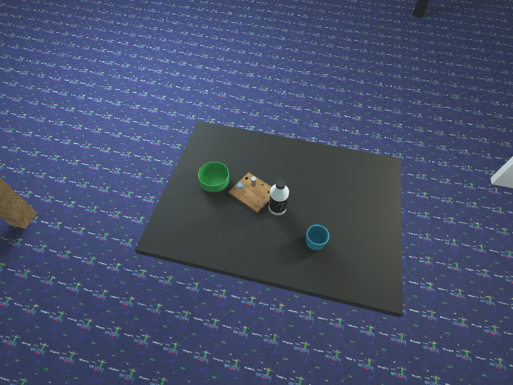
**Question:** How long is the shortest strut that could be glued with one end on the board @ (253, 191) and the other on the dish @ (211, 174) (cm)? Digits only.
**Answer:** 2.4

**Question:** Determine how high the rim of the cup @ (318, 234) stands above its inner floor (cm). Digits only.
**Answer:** 4.8

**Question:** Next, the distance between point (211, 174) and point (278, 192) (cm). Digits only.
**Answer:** 30.2

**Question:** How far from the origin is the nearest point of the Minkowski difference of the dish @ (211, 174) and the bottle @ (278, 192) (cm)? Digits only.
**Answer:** 16.8

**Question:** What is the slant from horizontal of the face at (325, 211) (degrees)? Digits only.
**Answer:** 0

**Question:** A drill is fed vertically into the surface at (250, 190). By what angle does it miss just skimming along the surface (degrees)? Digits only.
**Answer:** 88

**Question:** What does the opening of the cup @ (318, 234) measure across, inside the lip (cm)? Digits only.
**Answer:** 6.3

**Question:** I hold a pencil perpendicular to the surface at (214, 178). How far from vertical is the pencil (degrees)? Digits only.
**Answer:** 0

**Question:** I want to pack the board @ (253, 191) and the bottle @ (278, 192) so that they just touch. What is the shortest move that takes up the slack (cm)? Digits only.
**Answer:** 1.0

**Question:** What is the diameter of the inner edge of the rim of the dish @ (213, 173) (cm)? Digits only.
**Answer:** 10.3

